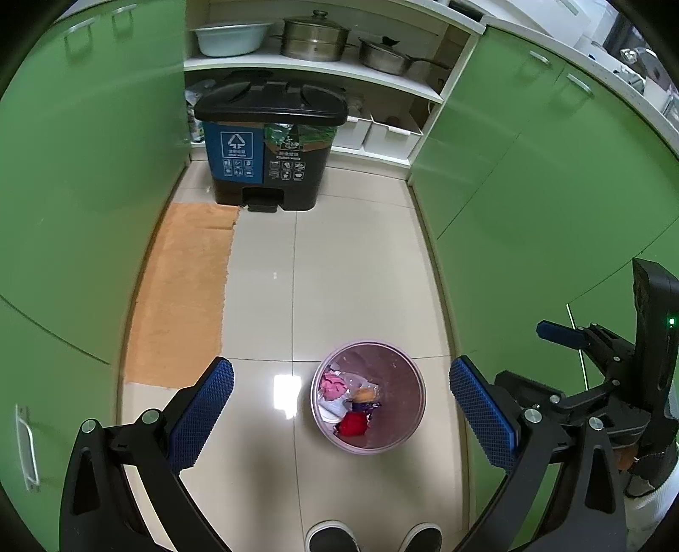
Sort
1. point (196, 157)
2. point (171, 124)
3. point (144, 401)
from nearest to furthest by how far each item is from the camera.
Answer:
point (144, 401) → point (171, 124) → point (196, 157)

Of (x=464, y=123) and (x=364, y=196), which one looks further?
(x=364, y=196)

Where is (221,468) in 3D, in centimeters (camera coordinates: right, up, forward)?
(-28.4, -42.4, 45.3)

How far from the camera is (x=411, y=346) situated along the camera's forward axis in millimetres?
716

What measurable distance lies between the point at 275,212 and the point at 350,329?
1.499 feet

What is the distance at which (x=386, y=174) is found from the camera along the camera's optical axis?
105.4 centimetres

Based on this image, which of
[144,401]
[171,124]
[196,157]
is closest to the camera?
[144,401]

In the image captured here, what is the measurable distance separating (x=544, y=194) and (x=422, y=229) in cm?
56.9

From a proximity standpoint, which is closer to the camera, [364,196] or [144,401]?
[144,401]

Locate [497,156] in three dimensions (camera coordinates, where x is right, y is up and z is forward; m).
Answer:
(0.400, 0.338, 0.522)

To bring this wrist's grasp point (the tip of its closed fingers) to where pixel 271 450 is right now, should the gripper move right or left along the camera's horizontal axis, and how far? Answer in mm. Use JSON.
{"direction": "left", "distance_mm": 165}

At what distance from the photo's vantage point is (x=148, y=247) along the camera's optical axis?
2.127 ft

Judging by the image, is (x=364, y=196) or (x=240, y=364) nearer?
(x=240, y=364)

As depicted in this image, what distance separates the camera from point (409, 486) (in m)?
0.520

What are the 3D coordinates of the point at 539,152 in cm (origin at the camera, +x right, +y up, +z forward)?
(42.7, 29.4, 38.6)

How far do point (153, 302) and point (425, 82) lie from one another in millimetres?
1263

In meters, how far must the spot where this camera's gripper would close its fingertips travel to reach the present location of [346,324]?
0.576

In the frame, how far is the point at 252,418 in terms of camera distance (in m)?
0.533

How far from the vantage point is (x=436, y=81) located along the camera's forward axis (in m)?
0.759

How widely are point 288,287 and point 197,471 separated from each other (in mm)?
554

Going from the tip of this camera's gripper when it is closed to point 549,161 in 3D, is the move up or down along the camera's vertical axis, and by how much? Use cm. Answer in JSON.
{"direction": "up", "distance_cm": 29.7}

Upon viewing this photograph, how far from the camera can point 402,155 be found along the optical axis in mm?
977

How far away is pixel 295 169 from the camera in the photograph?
2.267 ft

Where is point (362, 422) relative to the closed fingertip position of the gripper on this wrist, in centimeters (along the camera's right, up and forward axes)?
(4.5, -27.1, 40.6)

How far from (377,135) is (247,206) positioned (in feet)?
1.844

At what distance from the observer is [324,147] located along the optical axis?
64.6cm

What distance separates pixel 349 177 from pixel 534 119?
747 millimetres
